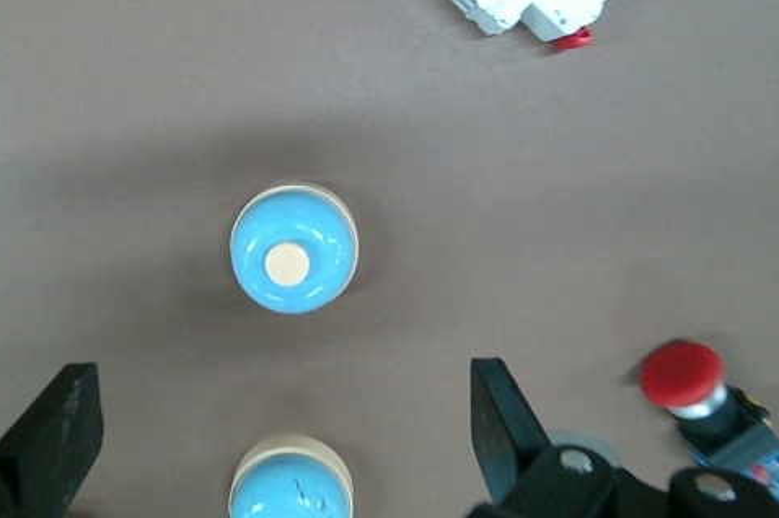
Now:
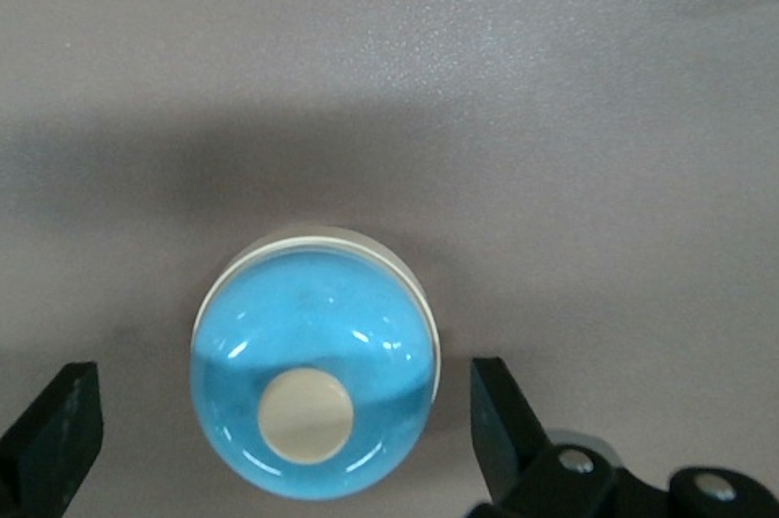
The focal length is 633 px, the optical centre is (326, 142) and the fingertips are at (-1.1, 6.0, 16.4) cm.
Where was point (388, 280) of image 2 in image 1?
[330, 207]
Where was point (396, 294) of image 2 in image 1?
[334, 213]
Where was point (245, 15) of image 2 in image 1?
[253, 71]
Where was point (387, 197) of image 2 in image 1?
[330, 166]
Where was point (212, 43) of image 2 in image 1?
[236, 86]
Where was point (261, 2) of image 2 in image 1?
[262, 64]
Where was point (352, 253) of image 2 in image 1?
[312, 192]
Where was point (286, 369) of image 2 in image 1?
[278, 243]
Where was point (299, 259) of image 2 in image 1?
[284, 195]
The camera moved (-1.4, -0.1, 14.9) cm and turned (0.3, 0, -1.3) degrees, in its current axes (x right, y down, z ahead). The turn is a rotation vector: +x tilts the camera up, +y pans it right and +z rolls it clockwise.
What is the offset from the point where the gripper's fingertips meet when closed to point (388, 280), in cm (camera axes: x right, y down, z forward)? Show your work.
Match in image 1: (330, 207)
Lens distortion: small
Corrected for the turn = (330, 207) rotated by (-0.3, 0, 1.3) degrees = (328, 210)
Disparity in y = 210 - 280 = -70 px
Pixels from centre = 210 - 142 = 68 px
Depth = (focal length · move down - pixels from centre · move ahead) / disparity = (633 · (-0.1) - 68 · 14.9) / (-70) = (-63.3 - 1013.2) / (-70) = -1076.5 / (-70) = 15.4 cm
Right of the camera = (x - centre x) · depth / focal length = (388 - 326) · 15.4 / 633 = 1.5 cm
Down from the camera = (y - centre y) · depth / focal length = (280 - 142) · 15.4 / 633 = 3.4 cm
From the fingertips = (right, down, depth) - fingertips = (1.5, 3.4, 15.4) - (-1.1, 6.0, 16.4) = (2.6, -2.6, -1.0) cm
Between the fingers? no
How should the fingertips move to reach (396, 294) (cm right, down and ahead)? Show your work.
Match in image 1: (334, 213)
Lens distortion: small
Corrected for the turn = (334, 213) rotated by (-0.3, 0, 1.3) degrees = (332, 217)
Disparity in y = 217 - 294 = -77 px
Pixels from centre = 217 - 142 = 75 px
Depth = (focal length · move down - pixels from centre · move ahead) / disparity = (633 · (-0.1) - 75 · 14.9) / (-77) = (-63.3 - 1117.5) / (-77) = -1180.8 / (-77) = 15.3 cm
Right of the camera = (x - centre x) · depth / focal length = (396 - 326) · 15.3 / 633 = 1.7 cm
Down from the camera = (y - centre y) · depth / focal length = (294 - 142) · 15.3 / 633 = 3.7 cm
From the fingertips = (right, down, depth) - fingertips = (1.7, 3.7, 15.3) - (-1.1, 6.0, 16.4) = (2.8, -2.3, -1.1) cm
Between the fingers? no
